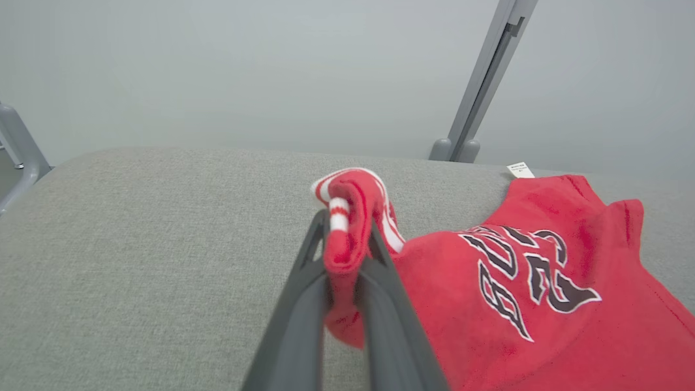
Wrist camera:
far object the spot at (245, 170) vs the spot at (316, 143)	The spot at (316, 143)
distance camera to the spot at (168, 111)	667 mm
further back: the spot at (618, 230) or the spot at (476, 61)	The spot at (476, 61)
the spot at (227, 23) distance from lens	553 mm
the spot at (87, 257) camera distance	272 mm
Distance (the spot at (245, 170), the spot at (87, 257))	176 mm
